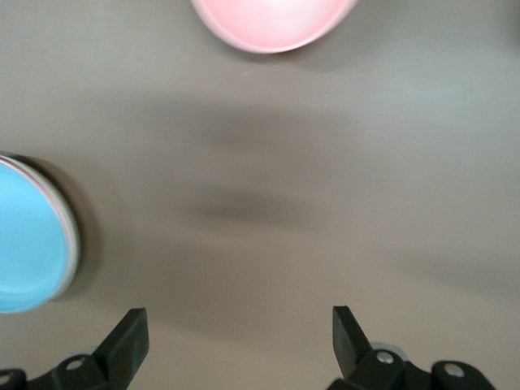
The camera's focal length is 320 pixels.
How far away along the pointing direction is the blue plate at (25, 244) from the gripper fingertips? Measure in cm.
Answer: Approx. 23.0 centimetres
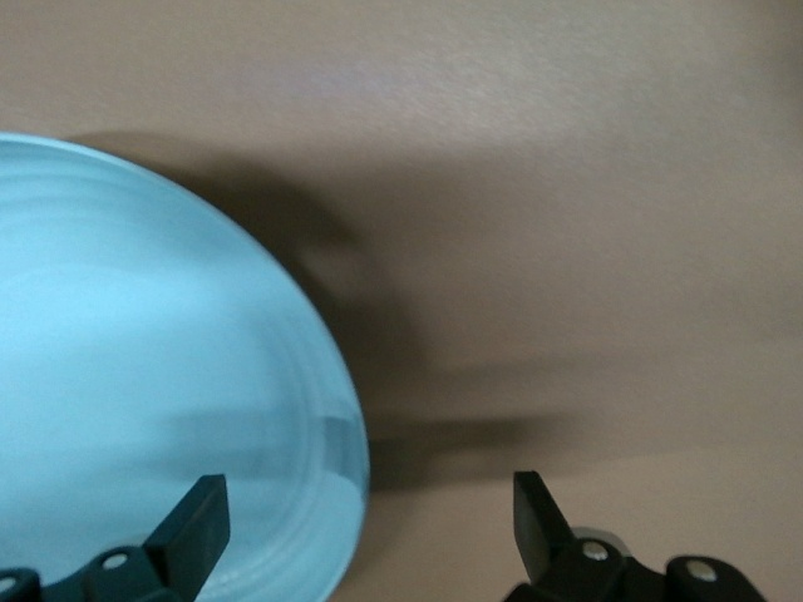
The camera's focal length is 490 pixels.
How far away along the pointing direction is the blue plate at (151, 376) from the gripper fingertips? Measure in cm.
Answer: Approx. 1.4 centimetres
